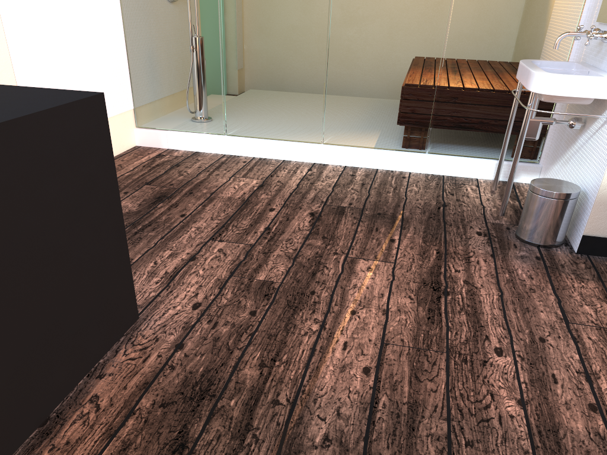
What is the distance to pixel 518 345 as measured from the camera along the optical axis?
1772 millimetres

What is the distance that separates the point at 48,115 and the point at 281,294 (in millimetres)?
1053

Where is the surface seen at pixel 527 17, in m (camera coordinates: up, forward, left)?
(1.29, 2.93, -1.25)

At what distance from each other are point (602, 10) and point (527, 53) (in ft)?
1.59

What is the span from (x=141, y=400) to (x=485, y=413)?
97cm

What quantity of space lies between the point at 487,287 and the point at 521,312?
0.19 m

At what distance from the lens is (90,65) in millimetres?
3168

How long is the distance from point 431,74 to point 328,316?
6.38 ft

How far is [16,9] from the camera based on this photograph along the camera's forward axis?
100 inches

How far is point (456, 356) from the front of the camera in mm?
1706

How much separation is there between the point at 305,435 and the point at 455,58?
98.9 inches

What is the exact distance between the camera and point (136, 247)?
233 centimetres

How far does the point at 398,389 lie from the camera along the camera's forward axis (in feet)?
5.12

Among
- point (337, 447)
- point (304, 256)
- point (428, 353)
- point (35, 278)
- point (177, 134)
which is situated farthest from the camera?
point (177, 134)

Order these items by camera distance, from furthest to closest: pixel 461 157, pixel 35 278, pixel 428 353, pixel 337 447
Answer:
pixel 461 157 > pixel 428 353 > pixel 337 447 > pixel 35 278

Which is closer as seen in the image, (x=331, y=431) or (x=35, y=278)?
(x=35, y=278)

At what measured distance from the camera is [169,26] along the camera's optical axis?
3386 mm

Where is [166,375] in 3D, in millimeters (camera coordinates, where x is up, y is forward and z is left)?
(-382, 1582, 413)

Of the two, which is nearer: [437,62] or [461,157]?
[437,62]

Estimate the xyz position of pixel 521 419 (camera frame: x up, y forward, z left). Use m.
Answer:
(-0.48, 1.47, -0.61)

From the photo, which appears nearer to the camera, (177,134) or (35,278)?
(35,278)

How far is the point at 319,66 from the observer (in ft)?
10.8

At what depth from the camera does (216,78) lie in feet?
11.4
